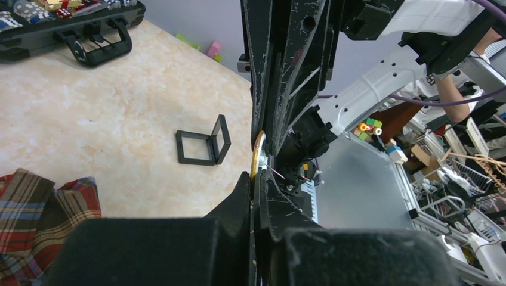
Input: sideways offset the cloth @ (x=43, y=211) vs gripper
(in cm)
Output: Roughly 23.2 cm left for the cloth @ (x=43, y=211).
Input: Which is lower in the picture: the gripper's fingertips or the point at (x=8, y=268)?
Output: In the picture, the point at (x=8, y=268) appears lower than the gripper's fingertips.
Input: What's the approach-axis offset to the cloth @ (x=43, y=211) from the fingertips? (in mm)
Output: Around 40 mm to go.
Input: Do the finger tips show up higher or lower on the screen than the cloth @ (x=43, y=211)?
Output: The finger tips are higher in the picture.
